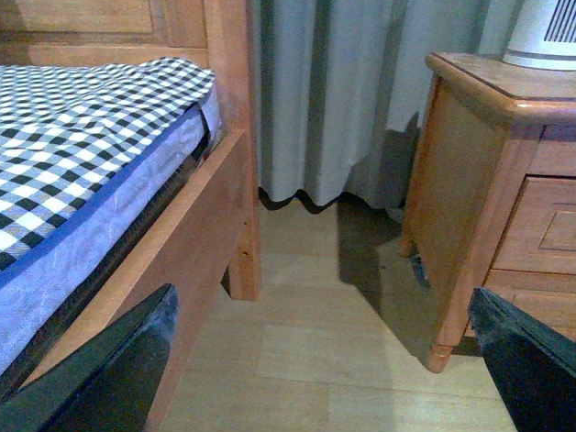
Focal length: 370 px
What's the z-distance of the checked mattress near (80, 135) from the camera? 289 millimeters
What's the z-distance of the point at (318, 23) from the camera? 859 millimeters
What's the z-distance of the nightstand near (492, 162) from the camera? 457 millimeters
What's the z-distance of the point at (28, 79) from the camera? 476 millimeters
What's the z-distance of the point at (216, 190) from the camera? 456 millimeters
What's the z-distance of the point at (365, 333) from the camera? 722 millimeters
